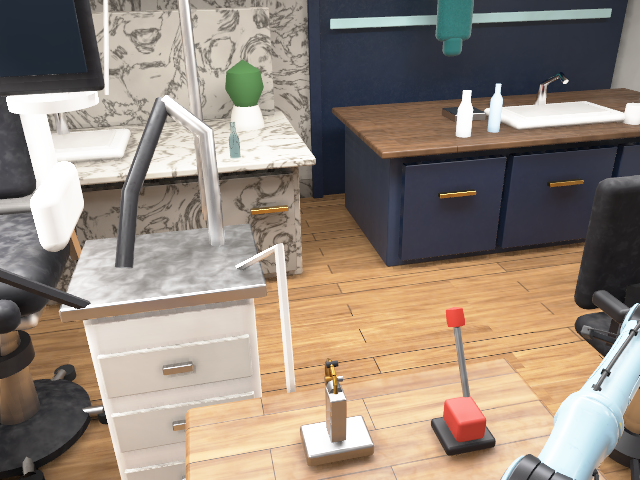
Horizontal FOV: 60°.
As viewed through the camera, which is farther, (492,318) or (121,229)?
(492,318)

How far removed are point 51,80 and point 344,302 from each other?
2.202 meters

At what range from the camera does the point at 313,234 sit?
4525mm

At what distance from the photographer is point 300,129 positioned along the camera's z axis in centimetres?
501.0

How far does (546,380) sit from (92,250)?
226.6cm

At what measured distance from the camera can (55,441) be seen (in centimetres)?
244.5

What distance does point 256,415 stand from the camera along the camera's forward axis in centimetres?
160.2

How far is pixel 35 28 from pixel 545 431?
1.983 meters

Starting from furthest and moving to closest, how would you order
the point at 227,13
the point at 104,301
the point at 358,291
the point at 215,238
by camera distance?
the point at 227,13, the point at 358,291, the point at 215,238, the point at 104,301

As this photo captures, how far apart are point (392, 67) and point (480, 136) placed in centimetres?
153.0

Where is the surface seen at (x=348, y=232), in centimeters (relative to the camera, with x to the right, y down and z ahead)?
(23.4, -6.1, 454.6)

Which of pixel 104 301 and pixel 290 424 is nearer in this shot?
pixel 290 424

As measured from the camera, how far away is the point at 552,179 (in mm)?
3883

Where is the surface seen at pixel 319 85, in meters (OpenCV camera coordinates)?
(-0.004, -1.340, 4.811)

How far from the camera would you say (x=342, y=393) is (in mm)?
1414

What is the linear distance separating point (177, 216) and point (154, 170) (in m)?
0.355

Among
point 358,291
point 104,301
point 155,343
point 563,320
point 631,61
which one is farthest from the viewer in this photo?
point 631,61

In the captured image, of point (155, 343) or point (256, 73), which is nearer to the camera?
point (155, 343)

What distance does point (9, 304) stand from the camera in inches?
74.83

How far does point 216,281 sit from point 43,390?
1.439 m

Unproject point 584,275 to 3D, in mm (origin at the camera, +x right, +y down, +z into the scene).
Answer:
(1084, 145, 2273)

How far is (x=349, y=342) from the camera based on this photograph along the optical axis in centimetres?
318.4

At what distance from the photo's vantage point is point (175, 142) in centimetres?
377.4
